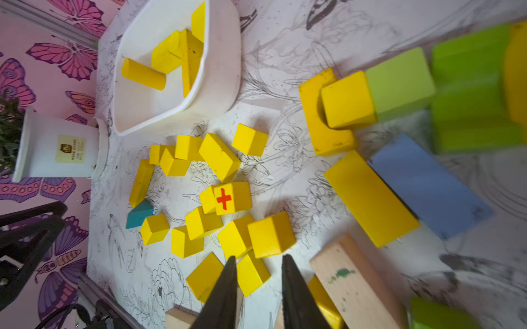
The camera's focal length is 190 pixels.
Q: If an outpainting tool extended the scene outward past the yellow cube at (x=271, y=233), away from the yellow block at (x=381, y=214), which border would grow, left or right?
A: left
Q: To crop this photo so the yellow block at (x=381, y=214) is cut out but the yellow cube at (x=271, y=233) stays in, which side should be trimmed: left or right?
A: right
